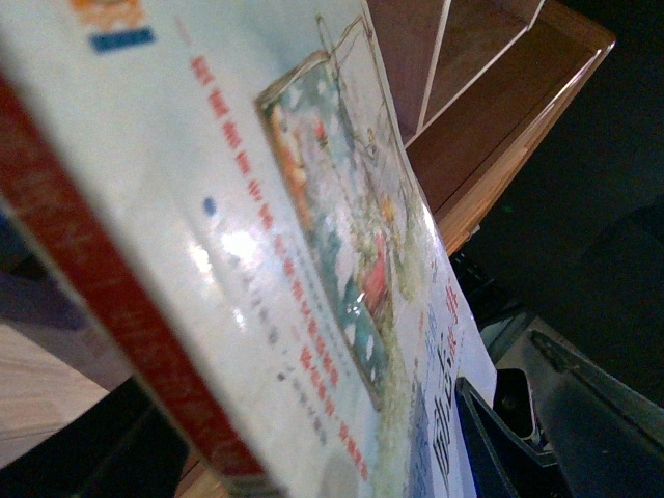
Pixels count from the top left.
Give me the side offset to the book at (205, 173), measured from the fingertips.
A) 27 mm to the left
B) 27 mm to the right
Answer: A
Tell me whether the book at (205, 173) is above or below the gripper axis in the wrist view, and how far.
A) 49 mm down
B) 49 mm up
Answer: B
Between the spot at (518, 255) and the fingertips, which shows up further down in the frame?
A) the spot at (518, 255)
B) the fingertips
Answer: B
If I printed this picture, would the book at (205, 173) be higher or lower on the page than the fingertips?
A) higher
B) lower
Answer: A
